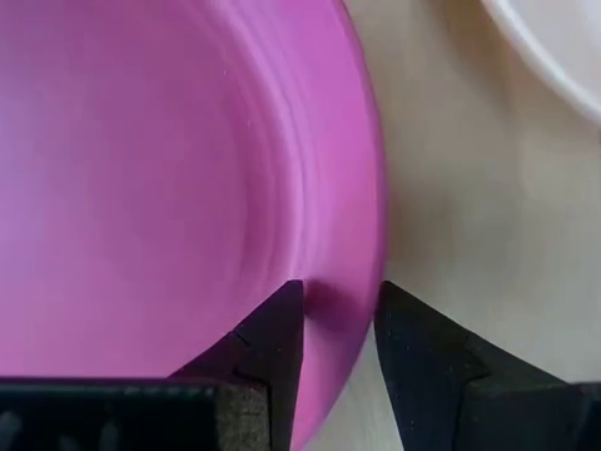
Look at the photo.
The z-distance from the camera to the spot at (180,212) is 0.12 metres.
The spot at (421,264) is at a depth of 0.12 metres.
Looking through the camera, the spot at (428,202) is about 0.11 metres away.
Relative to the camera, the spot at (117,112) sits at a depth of 0.11 metres.
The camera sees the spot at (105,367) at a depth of 0.13 metres.
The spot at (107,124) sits 0.11 metres from the camera.
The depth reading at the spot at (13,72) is 0.11 metres.
